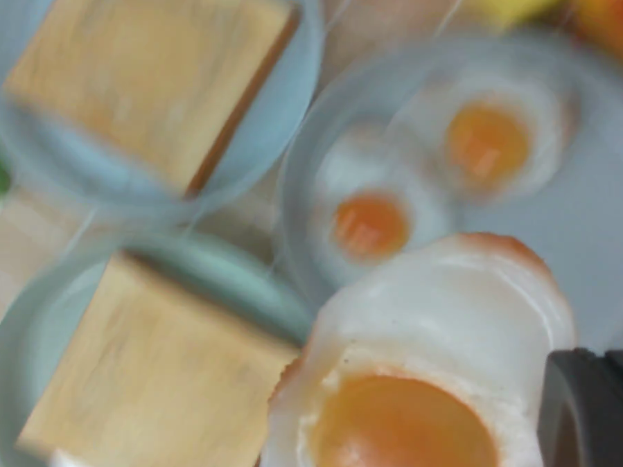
Query: What is the true 3D distance from pixel [202, 305] to pixel [585, 186]? Use mm.
Result: 193 mm.
Query: From where this photo was taken, how far away is pixel [418, 121]? Use mm.
Result: 303 mm.
Query: depth from camera for pixel [585, 186]
Use mm.
Result: 289 mm.
Query: What distance separates pixel [150, 58] from the camera? Use mm.
Result: 323 mm.
